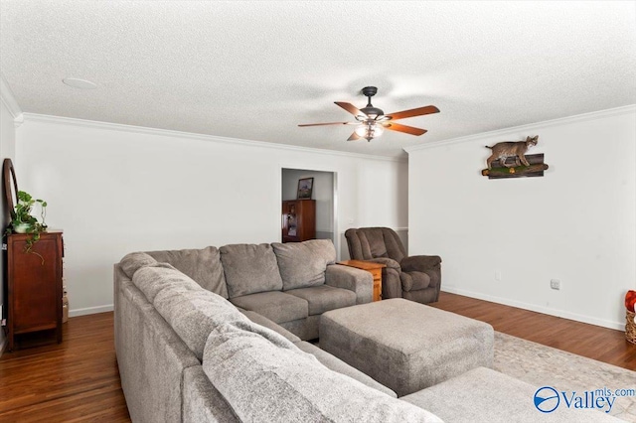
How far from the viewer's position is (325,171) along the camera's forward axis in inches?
249

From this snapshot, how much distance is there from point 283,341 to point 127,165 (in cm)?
418

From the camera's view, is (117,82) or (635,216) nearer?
(117,82)

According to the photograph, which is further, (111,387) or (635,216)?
(635,216)

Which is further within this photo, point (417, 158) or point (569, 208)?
point (417, 158)

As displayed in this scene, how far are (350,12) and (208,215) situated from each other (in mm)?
3804

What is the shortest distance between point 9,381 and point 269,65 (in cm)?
297

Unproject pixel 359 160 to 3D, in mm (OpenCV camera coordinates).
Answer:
(782, -971, 6715)

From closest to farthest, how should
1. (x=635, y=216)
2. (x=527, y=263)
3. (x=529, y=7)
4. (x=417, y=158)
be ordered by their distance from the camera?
1. (x=529, y=7)
2. (x=635, y=216)
3. (x=527, y=263)
4. (x=417, y=158)

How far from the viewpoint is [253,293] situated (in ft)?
10.9

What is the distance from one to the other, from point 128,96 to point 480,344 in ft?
11.8

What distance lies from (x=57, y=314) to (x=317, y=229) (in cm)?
484

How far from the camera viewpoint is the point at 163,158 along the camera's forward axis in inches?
187

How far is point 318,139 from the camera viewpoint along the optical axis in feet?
17.3

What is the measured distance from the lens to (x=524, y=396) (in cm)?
151

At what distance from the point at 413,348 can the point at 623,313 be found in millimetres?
3171

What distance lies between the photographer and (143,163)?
4.60m

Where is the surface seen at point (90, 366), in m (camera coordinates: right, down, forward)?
(-1.80, 1.23, 2.80)

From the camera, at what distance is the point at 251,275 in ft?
11.0

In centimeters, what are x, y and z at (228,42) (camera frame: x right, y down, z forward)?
(-57, -107, 224)

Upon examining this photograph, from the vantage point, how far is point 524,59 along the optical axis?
8.13ft

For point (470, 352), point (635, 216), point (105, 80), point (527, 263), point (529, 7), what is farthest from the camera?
point (527, 263)

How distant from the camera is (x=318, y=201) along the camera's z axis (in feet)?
24.5
